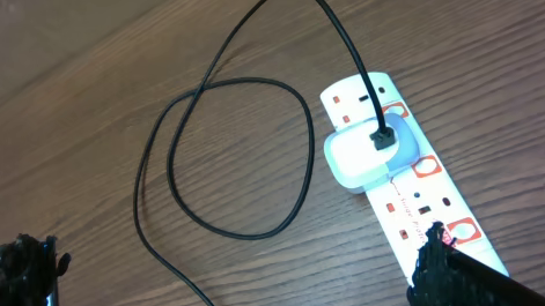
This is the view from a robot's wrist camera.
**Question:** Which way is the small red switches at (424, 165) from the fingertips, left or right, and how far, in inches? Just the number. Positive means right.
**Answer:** 5.9

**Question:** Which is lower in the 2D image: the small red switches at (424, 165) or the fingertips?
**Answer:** the fingertips

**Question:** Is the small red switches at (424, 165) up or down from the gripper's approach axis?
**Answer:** down

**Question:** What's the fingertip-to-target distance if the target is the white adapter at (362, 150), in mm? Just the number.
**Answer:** 222

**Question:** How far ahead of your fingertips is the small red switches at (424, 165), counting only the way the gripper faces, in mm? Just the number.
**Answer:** 190

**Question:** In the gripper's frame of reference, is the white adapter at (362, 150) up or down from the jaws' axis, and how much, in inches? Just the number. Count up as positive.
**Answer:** -2.8

